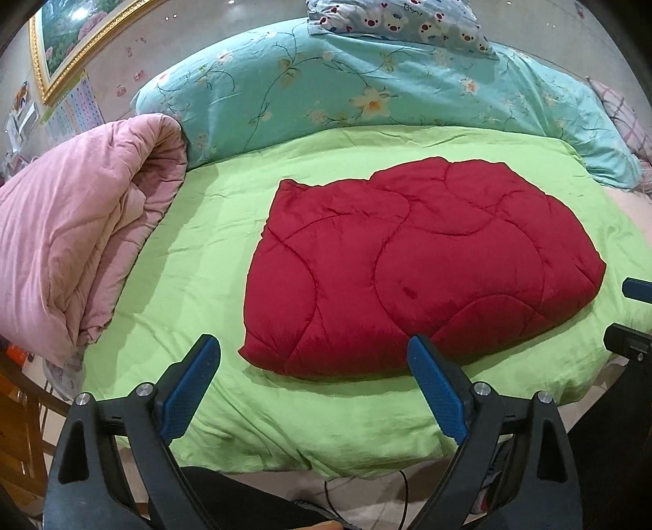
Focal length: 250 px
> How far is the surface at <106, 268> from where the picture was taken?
40.6 centimetres
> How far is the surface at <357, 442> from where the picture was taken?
21.5 centimetres
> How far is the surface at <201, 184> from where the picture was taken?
63.9 centimetres
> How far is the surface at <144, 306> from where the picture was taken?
39.6 centimetres
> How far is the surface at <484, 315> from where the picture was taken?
19.8 centimetres
